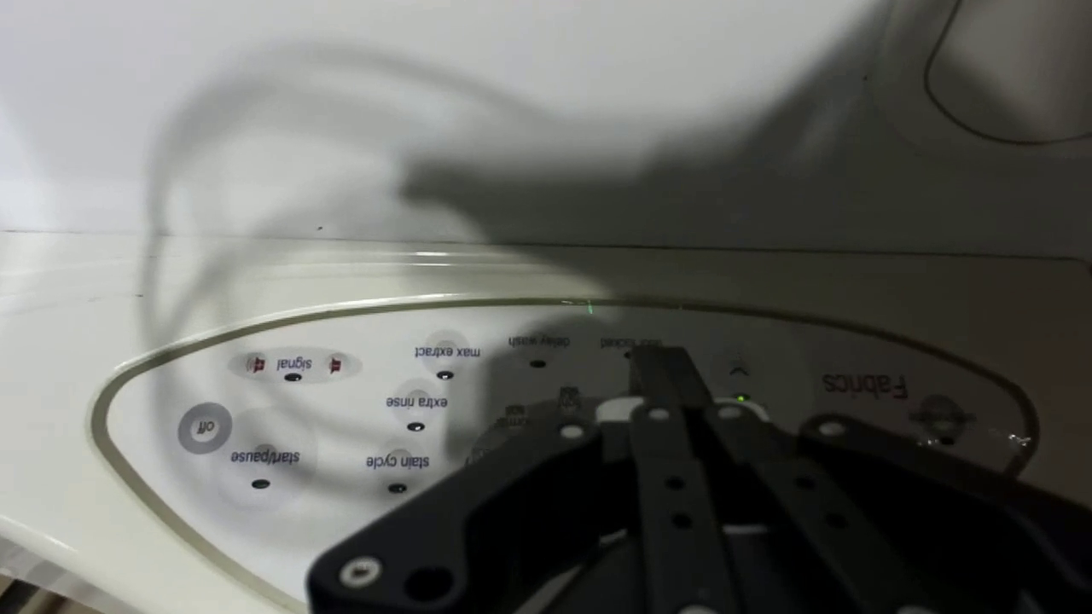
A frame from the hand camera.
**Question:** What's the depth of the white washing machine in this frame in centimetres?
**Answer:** approx. 25.2 cm

